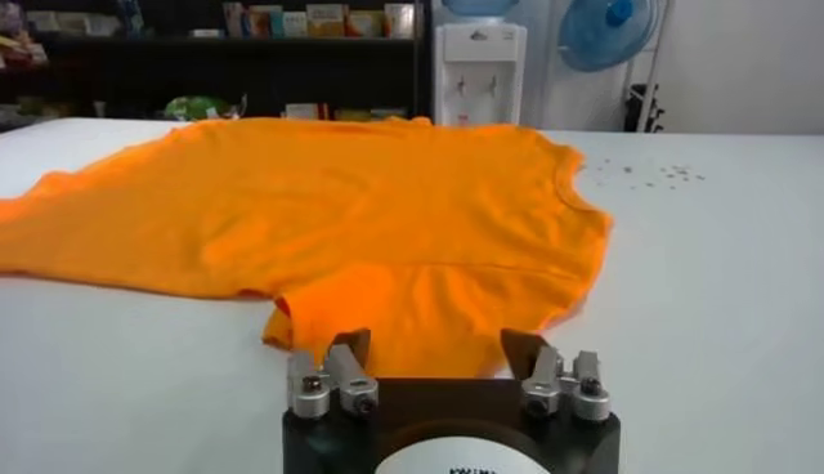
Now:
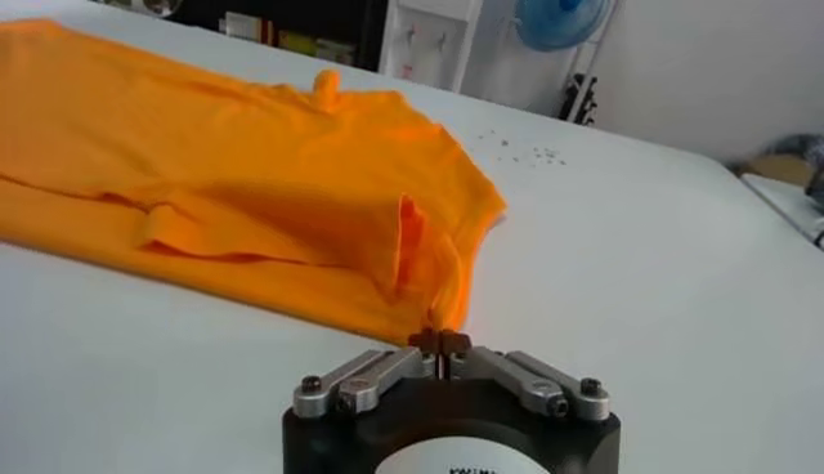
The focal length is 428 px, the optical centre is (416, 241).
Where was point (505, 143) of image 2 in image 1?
[631, 169]
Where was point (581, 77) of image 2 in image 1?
[642, 87]
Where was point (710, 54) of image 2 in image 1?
[780, 32]
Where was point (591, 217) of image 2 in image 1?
[772, 231]
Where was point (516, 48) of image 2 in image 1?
[565, 75]
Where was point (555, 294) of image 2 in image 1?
[796, 332]
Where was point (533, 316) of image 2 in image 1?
[788, 365]
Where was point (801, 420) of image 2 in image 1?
out of view
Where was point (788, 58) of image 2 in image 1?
out of view
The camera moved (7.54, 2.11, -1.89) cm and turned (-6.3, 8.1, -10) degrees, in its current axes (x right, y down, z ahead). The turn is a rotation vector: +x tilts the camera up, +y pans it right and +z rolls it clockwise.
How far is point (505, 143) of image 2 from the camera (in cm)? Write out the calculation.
Same point in image 1: (631, 169)
Lens distortion: small
Without the rotation = (631, 169) rotated by (6.3, -8.1, 10) degrees = (576, 158)
Disparity in x = 576 - 505 = 71 px
Pixels from centre = 576 - 416 = 160 px
Depth = (focal length * move right - pixels from centre * move ahead) / disparity = (428 * 7.54 - 160 * (-1.89)) / 71 = (3227.12 - (-302.4)) / 71 = 3529.52 / 71 = 49.7 cm
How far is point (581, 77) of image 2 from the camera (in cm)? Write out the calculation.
Same point in image 1: (642, 87)
Lens distortion: small
Without the rotation = (642, 87) rotated by (6.3, -8.1, 10) degrees = (603, 80)
Disparity in x = 603 - 581 = 22 px
Pixels from centre = 603 - 416 = 187 px
Depth = (focal length * move right - pixels from centre * move ahead) / disparity = (428 * 7.54 - 187 * (-1.89)) / 22 = (3227.12 - (-353.43)) / 22 = 3580.55 / 22 = 162.8 cm
